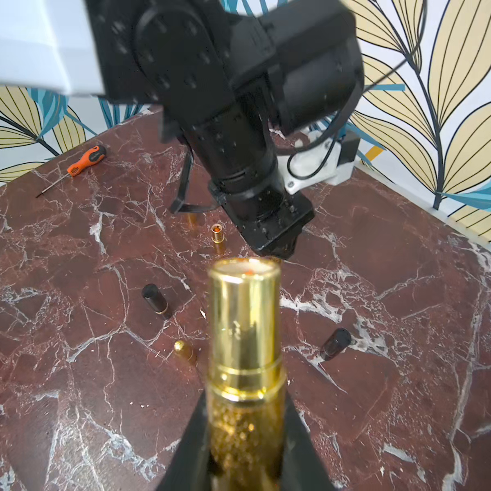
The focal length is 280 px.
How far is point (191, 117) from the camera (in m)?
0.164
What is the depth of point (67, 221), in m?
0.504
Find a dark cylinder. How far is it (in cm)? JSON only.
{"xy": [340, 340], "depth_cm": 31.5}
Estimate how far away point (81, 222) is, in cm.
50.2
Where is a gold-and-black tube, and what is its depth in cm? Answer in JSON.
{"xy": [245, 394], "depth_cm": 6.0}
